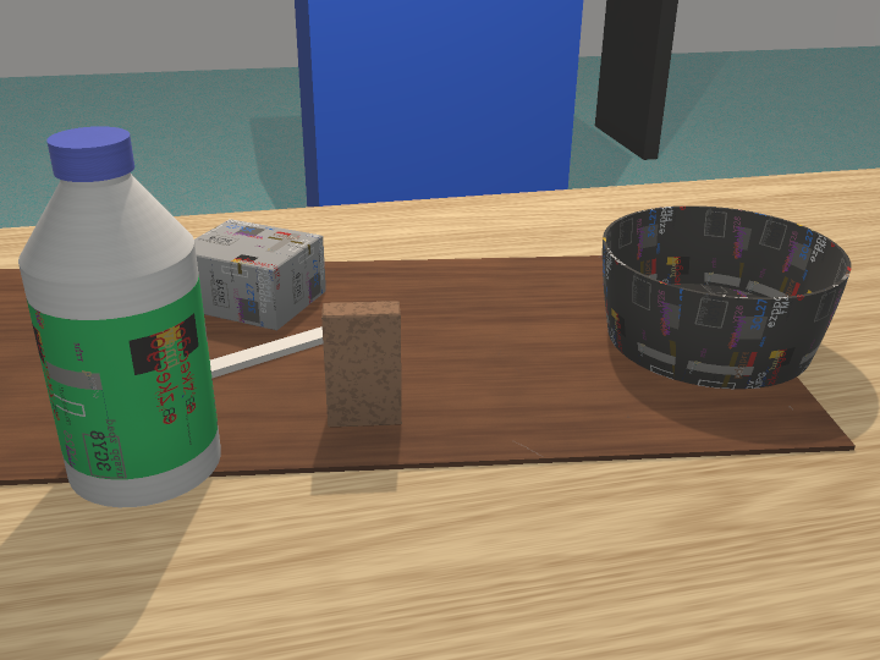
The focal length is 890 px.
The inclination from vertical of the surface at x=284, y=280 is 0°.
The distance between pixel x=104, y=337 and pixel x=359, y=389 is 12.7 centimetres.
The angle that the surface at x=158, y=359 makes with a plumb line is 0°.
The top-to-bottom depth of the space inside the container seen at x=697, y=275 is 5.0 centimetres.
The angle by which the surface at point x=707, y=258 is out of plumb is 9°.
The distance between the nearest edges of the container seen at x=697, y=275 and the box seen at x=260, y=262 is 17.2 centimetres.
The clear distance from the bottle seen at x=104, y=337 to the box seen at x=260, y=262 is 10.0 centimetres.
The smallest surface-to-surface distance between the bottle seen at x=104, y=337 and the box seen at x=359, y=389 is 5.2 centimetres.
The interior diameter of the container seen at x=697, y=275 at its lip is 13.0 centimetres.
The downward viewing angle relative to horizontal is 28°.
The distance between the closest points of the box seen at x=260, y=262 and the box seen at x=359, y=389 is 9.4 centimetres.
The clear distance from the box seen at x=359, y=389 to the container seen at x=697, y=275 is 12.9 centimetres.
